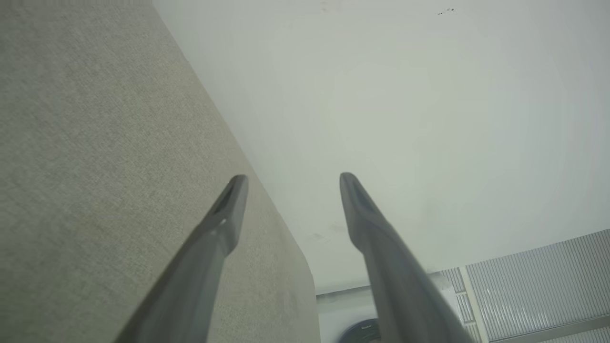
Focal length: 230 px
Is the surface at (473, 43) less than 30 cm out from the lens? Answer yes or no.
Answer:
No.
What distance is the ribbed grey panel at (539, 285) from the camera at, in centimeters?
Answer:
112.4 cm.
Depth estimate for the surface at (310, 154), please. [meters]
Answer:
0.716 m.
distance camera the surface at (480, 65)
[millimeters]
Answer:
590 mm.
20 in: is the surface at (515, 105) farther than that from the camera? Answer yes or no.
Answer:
Yes.
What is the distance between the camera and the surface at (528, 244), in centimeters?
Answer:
106.4 cm.
